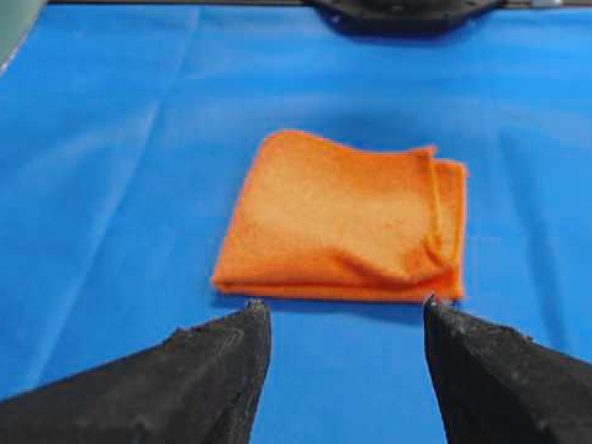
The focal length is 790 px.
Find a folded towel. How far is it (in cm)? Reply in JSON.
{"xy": [341, 221], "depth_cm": 49.1}
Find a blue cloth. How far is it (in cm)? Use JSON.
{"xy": [590, 185], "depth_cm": 54.9}
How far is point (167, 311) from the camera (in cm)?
46.0
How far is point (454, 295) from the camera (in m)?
0.456
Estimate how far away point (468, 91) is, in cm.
65.1
